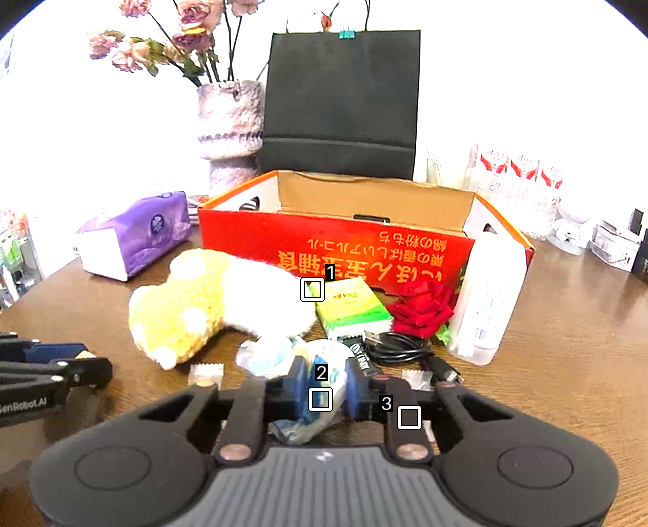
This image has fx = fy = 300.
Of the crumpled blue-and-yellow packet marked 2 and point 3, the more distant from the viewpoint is the crumpled blue-and-yellow packet marked 2.
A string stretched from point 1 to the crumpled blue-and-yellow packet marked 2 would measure 14.8 centimeters.
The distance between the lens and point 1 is 25.4 centimeters.
